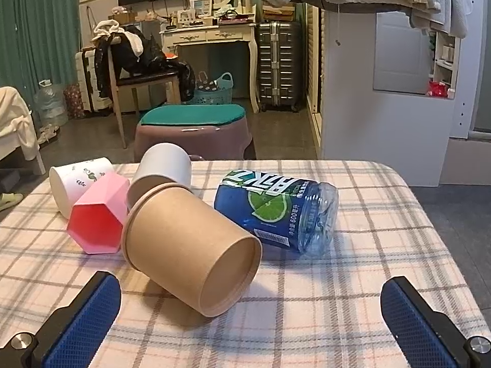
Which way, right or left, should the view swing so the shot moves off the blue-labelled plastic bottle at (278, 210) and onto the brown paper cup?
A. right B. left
B. left
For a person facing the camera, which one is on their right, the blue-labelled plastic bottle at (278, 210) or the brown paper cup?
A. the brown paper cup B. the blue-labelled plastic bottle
A. the brown paper cup
